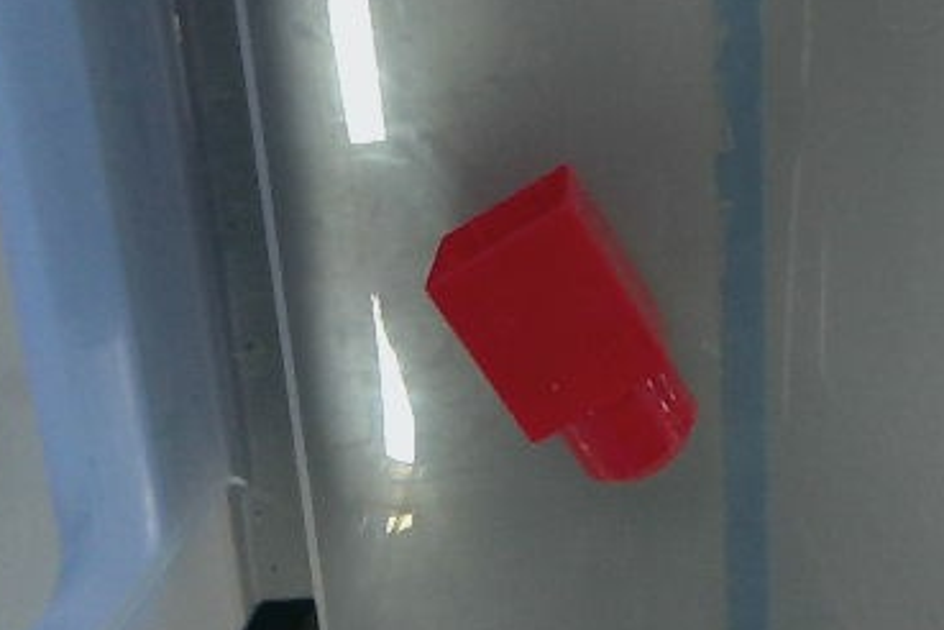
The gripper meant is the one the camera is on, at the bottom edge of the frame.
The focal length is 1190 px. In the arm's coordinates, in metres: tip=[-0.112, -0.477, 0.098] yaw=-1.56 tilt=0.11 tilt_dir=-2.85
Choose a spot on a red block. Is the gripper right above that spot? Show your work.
Red block: pixel (538, 290)
Where the gripper would land: (641, 434)
Offset right in the picture ≈ -0.018 m
Offset up in the picture ≈ 0.029 m
Picture right, in the arm's axes = (cos(yaw), sin(yaw)) = (cos(-1.56), sin(-1.56)) = (0.011, -1.000)
Picture up, in the arm's axes = (-sin(yaw), cos(yaw)) = (1.000, 0.011)
Move = offset right × picture right + offset up × picture up = -0.018 × (0.011, -1.000) + 0.029 × (1.000, 0.011) = (0.029, 0.018) m
Goal = tip + move = (-0.112, -0.477) + (0.029, 0.018) = (-0.083, -0.459) m
Distance to move = √(0.029² + 0.018²) = 0.034 m
Lined up (within 0.02 m)? 0.034 ≥ 0.02, so no
